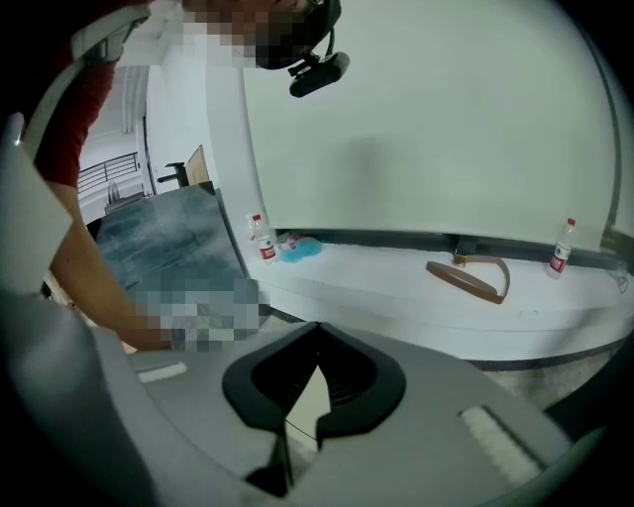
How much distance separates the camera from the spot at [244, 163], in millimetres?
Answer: 607 mm
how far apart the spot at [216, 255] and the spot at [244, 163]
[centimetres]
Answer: 44.4 cm
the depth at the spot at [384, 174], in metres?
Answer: 0.428 m
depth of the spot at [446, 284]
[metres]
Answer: 0.358 m
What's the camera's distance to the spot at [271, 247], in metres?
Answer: 0.635 m
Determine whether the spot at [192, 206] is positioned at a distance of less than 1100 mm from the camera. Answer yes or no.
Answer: yes
